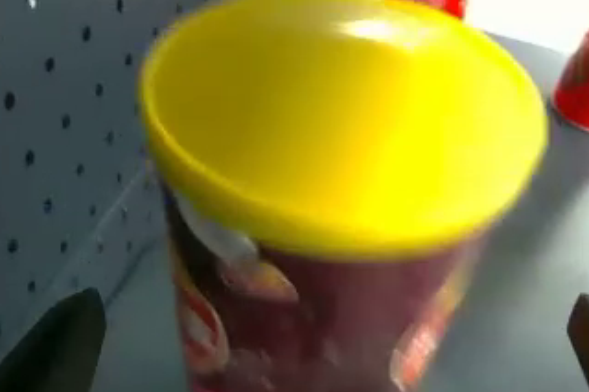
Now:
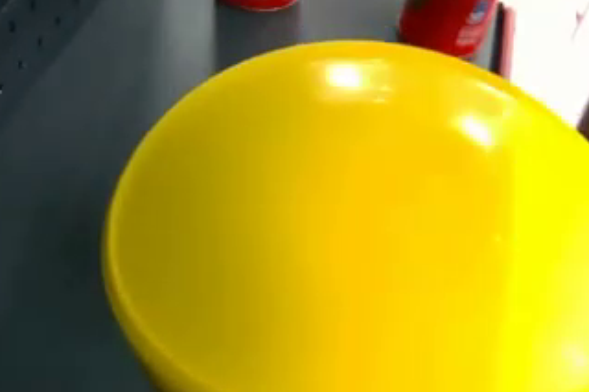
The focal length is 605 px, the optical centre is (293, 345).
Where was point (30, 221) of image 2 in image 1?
hidden
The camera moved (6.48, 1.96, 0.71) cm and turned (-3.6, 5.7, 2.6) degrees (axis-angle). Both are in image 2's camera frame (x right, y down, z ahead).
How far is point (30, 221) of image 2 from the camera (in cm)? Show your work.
In image 1: hidden, so can't triangulate
Depth by eye ≈ 33.0 cm
